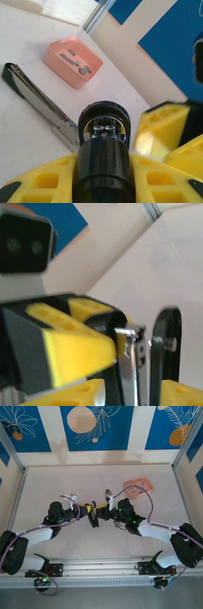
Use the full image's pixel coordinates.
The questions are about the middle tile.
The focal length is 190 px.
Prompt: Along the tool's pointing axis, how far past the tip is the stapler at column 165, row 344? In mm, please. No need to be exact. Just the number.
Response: 13

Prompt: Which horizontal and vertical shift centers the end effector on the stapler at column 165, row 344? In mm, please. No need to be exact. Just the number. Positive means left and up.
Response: -16, +17

